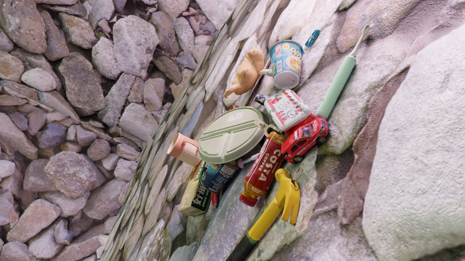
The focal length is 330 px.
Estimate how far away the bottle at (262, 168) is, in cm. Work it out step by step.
Edges: (282, 135), (246, 204)
Actual size parallel to the image plane: about 17.8 cm
Apparent size = sqrt((282 - 246)^2 + (204 - 135)^2) = 78 px
Distance from the camera = focal length * actual size / apparent size = 330 * 17.8 / 78 = 75.3 cm
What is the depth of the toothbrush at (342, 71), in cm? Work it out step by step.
Edges: (368, 24), (320, 117)
Actual size parallel to the image plane: about 21.8 cm
Apparent size = sqrt((368 - 320)^2 + (117 - 24)^2) = 105 px
Distance from the camera = focal length * actual size / apparent size = 330 * 21.8 / 105 = 68.5 cm
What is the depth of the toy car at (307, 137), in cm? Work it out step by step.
Edges: (283, 156), (327, 122)
Actual size parallel to the image plane: about 11.5 cm
Apparent size = sqrt((327 - 283)^2 + (156 - 122)^2) = 56 px
Distance from the camera = focal length * actual size / apparent size = 330 * 11.5 / 56 = 67.8 cm
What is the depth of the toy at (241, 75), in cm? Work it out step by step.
Edges: (255, 47), (226, 97)
Actual size parallel to the image plane: about 20.2 cm
Apparent size = sqrt((255 - 226)^2 + (97 - 47)^2) = 58 px
Distance from the camera = focal length * actual size / apparent size = 330 * 20.2 / 58 = 114.9 cm
